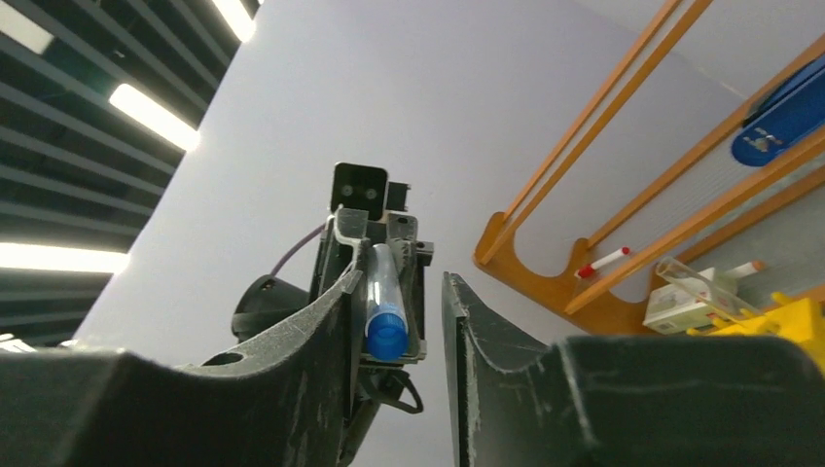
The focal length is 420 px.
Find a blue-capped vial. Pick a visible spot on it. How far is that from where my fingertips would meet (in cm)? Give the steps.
Where the fingertips would meet: at (403, 284), depth ≈ 14.9 cm
Blue-capped vial: at (387, 338), depth ≈ 13.2 cm
Forward = object depth - fingertip depth = 13.2 - 14.9 = -1.7 cm
Right of the fingertips ≈ -0.4 cm
Down from the fingertips ≈ 1.5 cm
Distance = √(forward² + right² + down²) = √((-1.7)² + (-0.4)² + 1.5²) = 2.3 cm
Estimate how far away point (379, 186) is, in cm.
32.1
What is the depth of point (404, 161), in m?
0.720
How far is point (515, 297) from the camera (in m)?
0.704
